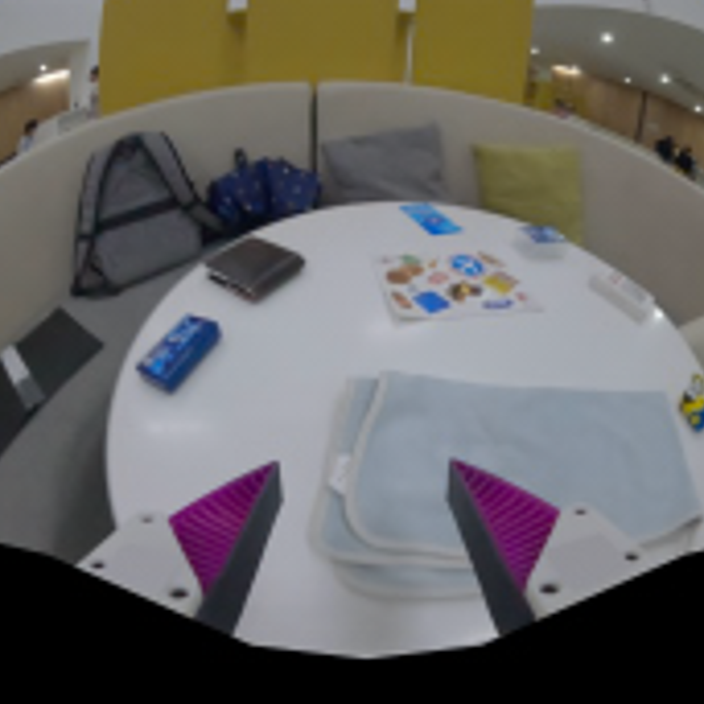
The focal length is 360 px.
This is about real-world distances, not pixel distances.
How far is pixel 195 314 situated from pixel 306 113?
103.2 cm

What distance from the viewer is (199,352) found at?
0.365 meters

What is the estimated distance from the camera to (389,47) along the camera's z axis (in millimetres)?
988

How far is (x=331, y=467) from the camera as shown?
0.953ft

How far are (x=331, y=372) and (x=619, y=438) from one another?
31.4 centimetres

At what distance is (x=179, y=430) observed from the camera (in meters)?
0.306

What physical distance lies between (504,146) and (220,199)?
100.1cm

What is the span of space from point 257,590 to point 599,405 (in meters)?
0.366

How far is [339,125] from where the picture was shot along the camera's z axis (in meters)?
1.098

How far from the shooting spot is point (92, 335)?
72.2 cm

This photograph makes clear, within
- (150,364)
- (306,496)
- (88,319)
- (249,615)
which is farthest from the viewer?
(88,319)

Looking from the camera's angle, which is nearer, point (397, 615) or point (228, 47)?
point (397, 615)

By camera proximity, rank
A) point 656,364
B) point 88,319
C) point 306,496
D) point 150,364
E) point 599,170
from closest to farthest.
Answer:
point 306,496, point 150,364, point 656,364, point 88,319, point 599,170

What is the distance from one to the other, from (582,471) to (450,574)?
15.6 centimetres

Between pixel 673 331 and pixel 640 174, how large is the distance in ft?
2.847

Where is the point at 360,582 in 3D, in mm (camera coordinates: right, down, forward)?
(4, 166, 220)

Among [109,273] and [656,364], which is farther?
[109,273]

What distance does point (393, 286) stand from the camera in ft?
1.560

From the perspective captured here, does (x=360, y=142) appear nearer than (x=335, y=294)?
No

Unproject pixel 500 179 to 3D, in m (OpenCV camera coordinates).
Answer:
(0.516, -0.601, 1.079)

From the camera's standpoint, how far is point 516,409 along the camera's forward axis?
1.053 ft

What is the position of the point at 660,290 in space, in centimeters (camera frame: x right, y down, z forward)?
(114.8, -21.1, 94.9)

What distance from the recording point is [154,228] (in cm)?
88.1
